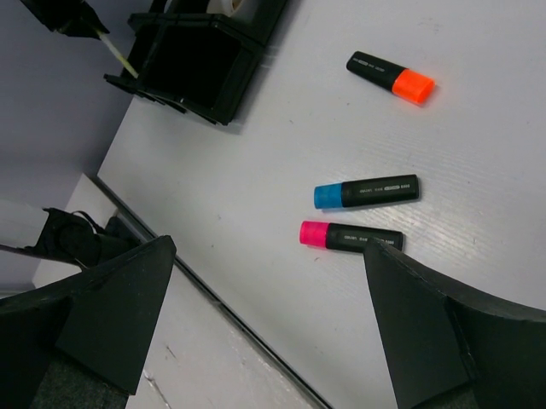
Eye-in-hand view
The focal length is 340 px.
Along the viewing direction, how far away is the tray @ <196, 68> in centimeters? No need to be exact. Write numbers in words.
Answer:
Fifty-seven centimetres
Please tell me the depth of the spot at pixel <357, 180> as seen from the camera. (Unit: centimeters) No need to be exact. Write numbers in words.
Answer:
Thirty-four centimetres
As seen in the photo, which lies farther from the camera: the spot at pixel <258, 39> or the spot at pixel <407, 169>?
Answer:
The spot at pixel <258, 39>
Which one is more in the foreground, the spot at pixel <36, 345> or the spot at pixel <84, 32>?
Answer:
The spot at pixel <36, 345>
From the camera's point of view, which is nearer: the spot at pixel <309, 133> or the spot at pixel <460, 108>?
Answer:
The spot at pixel <460, 108>
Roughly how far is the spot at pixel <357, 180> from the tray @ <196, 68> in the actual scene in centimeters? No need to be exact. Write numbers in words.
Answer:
Thirty-eight centimetres
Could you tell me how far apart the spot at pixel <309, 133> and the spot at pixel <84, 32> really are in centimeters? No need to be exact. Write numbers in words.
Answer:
Forty-two centimetres
